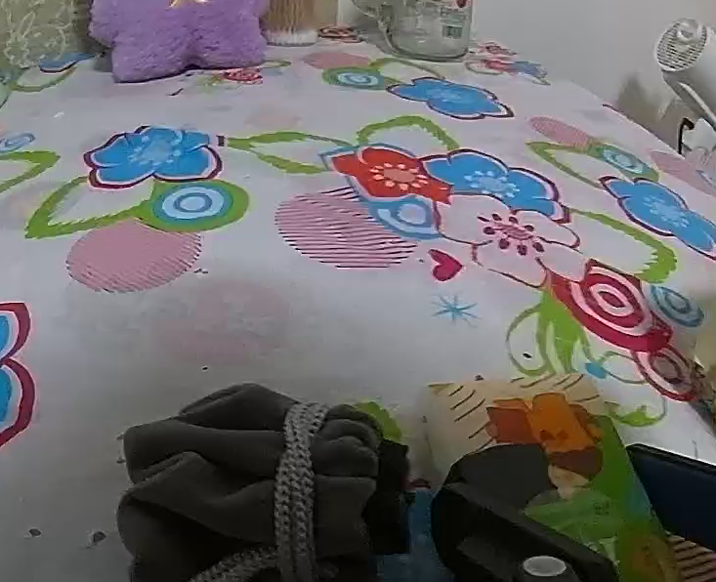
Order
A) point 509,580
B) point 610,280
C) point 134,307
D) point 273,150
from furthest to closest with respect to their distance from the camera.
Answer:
point 273,150
point 610,280
point 134,307
point 509,580

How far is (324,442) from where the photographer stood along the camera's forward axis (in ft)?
0.36

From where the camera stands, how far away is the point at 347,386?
0.581ft

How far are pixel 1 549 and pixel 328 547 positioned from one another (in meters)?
0.09

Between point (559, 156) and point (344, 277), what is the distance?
203 millimetres

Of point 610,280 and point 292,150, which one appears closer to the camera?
point 610,280

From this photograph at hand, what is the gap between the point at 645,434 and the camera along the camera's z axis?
178 mm

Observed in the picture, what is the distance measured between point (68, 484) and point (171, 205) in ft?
0.49

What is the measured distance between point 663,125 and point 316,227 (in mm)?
848

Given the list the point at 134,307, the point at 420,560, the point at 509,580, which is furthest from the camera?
the point at 134,307

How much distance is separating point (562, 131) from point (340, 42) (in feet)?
0.75

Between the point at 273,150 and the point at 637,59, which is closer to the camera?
the point at 273,150

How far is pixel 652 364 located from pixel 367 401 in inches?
4.53

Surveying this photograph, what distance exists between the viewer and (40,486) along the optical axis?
5.33 inches

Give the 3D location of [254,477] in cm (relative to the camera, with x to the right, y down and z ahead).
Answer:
(-2.0, 3.6, 11.1)

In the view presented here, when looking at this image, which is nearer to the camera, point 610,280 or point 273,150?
point 610,280

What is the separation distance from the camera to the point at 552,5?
2.224 ft

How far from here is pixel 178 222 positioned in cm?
24.5

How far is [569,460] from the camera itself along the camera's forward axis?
13.4 centimetres

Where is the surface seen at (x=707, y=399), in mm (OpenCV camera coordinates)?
(129, 29, 190)

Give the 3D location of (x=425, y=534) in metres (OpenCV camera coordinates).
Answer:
(0.018, 0.058, 0.139)

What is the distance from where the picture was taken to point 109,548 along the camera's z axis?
0.12 meters

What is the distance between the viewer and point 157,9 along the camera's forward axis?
391 mm
